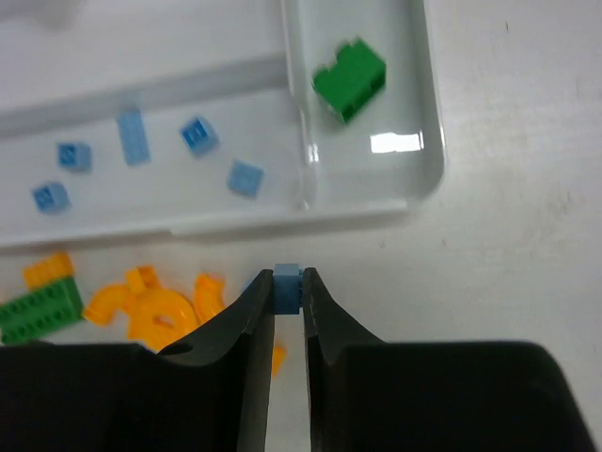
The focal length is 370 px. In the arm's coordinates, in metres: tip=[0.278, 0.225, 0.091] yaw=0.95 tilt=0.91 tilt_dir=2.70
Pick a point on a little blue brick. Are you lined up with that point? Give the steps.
Little blue brick: pixel (198, 134)
Going straight down, the gripper lands at: (289, 276)
Error right in the picture ≈ -0.068 m
Error up in the picture ≈ 0.076 m
Picture right, in the arm's axes = (cos(yaw), sin(yaw)) = (cos(0.95), sin(0.95)) = (0.582, 0.813)
Picture up, in the arm's axes = (-sin(yaw), cos(yaw)) = (-0.813, 0.582)
Move = error right · picture right + error up · picture up = -0.068 · (0.582, 0.813) + 0.076 · (-0.813, 0.582) = (-0.101, -0.011) m
Target = tip + move = (0.278, 0.225) + (-0.101, -0.011) = (0.177, 0.214) m
Distance to move = √((-0.101)² + (-0.011)²) = 0.102 m
Lined up (within 0.02 m)? 0.102 ≥ 0.02, so no
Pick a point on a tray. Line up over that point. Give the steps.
Tray: pixel (379, 165)
Going straight down, the gripper lands at: (289, 276)
Error right in the picture ≈ 0.034 m
Error up in the picture ≈ 0.055 m
Picture right, in the arm's axes = (cos(yaw), sin(yaw)) = (cos(0.95), sin(0.95)) = (0.582, 0.813)
Picture up, in the arm's axes = (-sin(yaw), cos(yaw)) = (-0.813, 0.582)
Move = error right · picture right + error up · picture up = 0.034 · (0.582, 0.813) + 0.055 · (-0.813, 0.582) = (-0.025, 0.060) m
Target = tip + move = (0.278, 0.225) + (-0.025, 0.060) = (0.253, 0.285) m
Distance to move = √((-0.025)² + 0.060²) = 0.065 m
Already lined up (within 0.02 m)? 0.065 ≥ 0.02, so no
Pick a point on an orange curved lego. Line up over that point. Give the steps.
Orange curved lego: pixel (164, 317)
Going straight down, the gripper lands at: (289, 276)
Error right in the picture ≈ -0.099 m
Error up in the picture ≈ -0.034 m
Picture right, in the arm's axes = (cos(yaw), sin(yaw)) = (cos(0.95), sin(0.95)) = (0.582, 0.813)
Picture up, in the arm's axes = (-sin(yaw), cos(yaw)) = (-0.813, 0.582)
Move = error right · picture right + error up · picture up = -0.099 · (0.582, 0.813) + (-0.034) · (-0.813, 0.582) = (-0.030, -0.100) m
Target = tip + move = (0.278, 0.225) + (-0.030, -0.100) = (0.248, 0.125) m
Distance to move = √((-0.030)² + (-0.100)²) = 0.104 m
Already lined up (within 0.02 m)? 0.104 ≥ 0.02, so no
